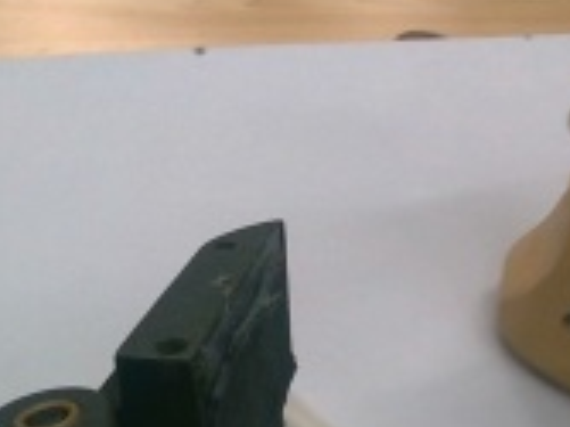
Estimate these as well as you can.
What's the distance to pixel (544, 175) from the camera position?
A) 34 cm
B) 102 cm
C) 59 cm
Answer: A) 34 cm
Find the distance between pixel (76, 117) and the camera.
A) 3 cm
B) 15 cm
C) 7 cm
D) 32 cm
Answer: D) 32 cm
What's the length of the vector from pixel (76, 117) to pixel (544, 175)?
A) 12 cm
B) 20 cm
C) 7 cm
Answer: B) 20 cm
What's the range from the camera to pixel (561, 5)?
A) 53 cm
B) 95 cm
C) 29 cm
Answer: A) 53 cm
Any idea how far pixel (42, 233) is from pixel (561, 5)?
A) 188 cm
B) 42 cm
C) 89 cm
D) 400 cm
Answer: B) 42 cm
Between pixel (561, 247) and pixel (114, 70), how far is it?
A) 45 cm
B) 22 cm
Answer: B) 22 cm
Judging by depth only, is pixel (25, 353) nearer to the viewer than pixel (114, 70)?
A) No
B) Yes
Answer: B) Yes
